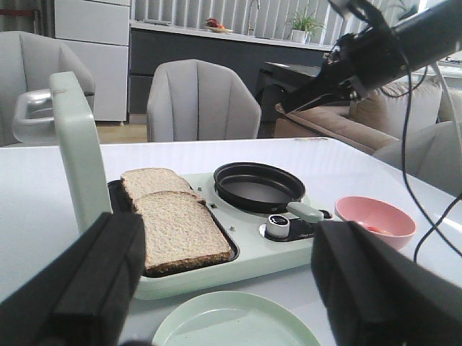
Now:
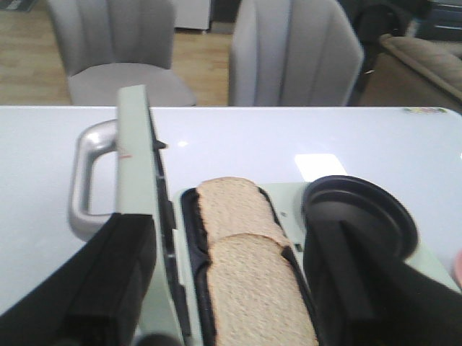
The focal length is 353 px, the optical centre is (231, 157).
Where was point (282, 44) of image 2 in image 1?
[193, 106]
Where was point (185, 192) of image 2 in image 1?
[110, 182]
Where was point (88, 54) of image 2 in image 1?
[4, 132]
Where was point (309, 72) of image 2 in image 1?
[219, 128]
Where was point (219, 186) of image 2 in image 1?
[141, 172]
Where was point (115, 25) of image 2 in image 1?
hidden
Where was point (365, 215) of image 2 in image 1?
[266, 187]
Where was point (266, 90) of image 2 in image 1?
hidden
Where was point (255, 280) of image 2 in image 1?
[176, 219]
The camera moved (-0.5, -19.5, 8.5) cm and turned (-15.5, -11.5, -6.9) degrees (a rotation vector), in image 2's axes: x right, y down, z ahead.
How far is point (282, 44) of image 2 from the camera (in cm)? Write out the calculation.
In image 1: (193, 106)
Lens distortion: small
Without the rotation = (193, 106) rotated by (15.5, 11.5, 6.9) degrees = (277, 2)
Parallax in y = 2 - 44 = -42 px
Pixels from centre = 2 - 157 = -155 px
Depth = (focal length * move down - pixels from centre * move ahead) / parallax = (353 * (-19.5) - (-155) * 8.5) / (-42) = (-6883.5 - (-1317.5)) / (-42) = -5566 / (-42) = 132.5 cm
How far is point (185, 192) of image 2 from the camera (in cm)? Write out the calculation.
In image 1: (110, 182)
Lens distortion: small
Without the rotation = (110, 182) rotated by (15.5, 11.5, 6.9) degrees = (187, 76)
Parallax in y = 76 - 192 = -116 px
Pixels from centre = 76 - 157 = -81 px
Depth = (focal length * move down - pixels from centre * move ahead) / parallax = (353 * (-19.5) - (-81) * 8.5) / (-116) = (-6883.5 - (-688.5)) / (-116) = -6195 / (-116) = 53.4 cm
